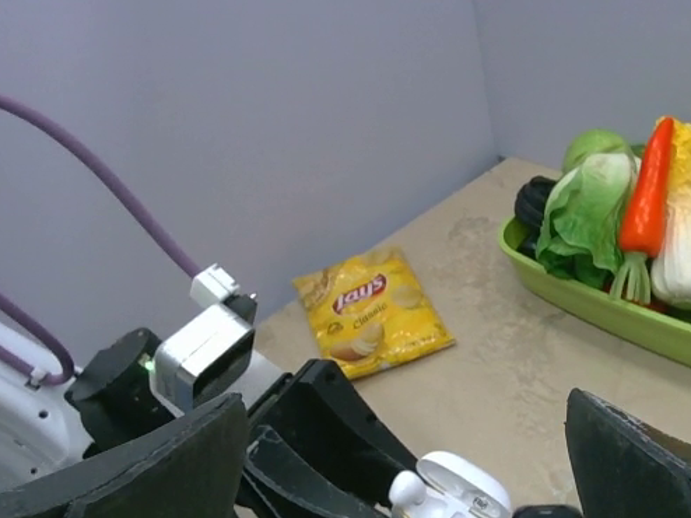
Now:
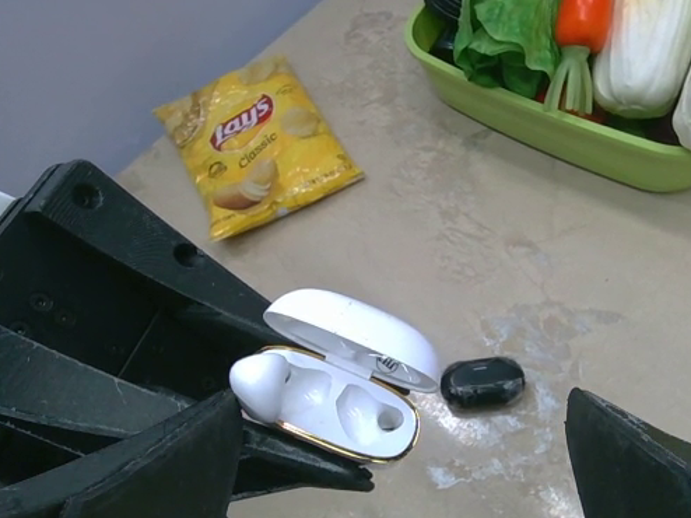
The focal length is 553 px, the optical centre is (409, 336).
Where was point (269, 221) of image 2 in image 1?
[373, 372]
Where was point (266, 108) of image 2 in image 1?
[380, 284]
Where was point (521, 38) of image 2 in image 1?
[589, 244]
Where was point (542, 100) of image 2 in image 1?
[607, 291]
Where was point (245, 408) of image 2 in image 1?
moved
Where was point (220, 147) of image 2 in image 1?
[340, 311]
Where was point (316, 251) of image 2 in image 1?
[409, 400]
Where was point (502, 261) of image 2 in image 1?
hidden
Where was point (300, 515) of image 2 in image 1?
out of view
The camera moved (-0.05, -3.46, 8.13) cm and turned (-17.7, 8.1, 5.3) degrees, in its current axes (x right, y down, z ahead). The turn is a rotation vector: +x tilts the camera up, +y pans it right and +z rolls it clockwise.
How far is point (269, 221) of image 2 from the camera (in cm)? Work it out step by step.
In image 1: (373, 372)
Lens distortion: small
Corrected for the turn = (373, 372) rotated by (17.7, -8.1, -5.3) degrees = (286, 205)
Disparity in x = 286 - 269 = 17 px
Pixels from centre = 286 - 409 = -123 px
Depth = (focal length * move right - pixels from centre * move ahead) / disparity = (553 * (-0.05) - (-123) * 8.13) / 17 = (-27.65 - (-999.99)) / 17 = 972.34 / 17 = 57.2 cm
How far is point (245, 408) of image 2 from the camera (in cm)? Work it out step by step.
In image 1: it moved, so can't triangulate
Depth by eye: about 15.1 cm
